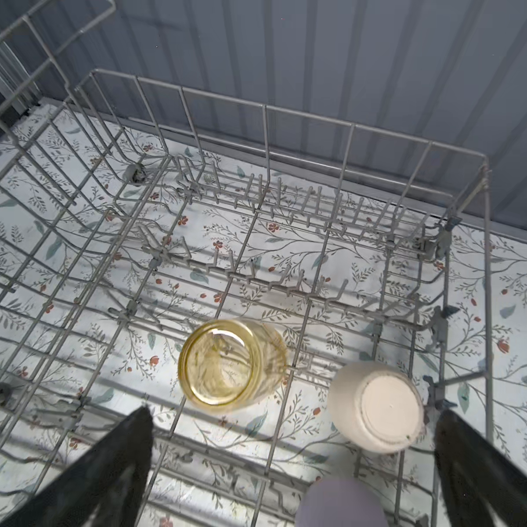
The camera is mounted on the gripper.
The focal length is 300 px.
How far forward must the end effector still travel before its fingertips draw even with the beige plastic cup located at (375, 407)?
about 0.091 metres

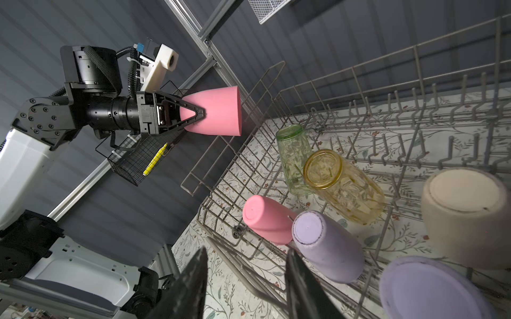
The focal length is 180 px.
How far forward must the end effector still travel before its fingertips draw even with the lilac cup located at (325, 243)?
about 0.096 metres

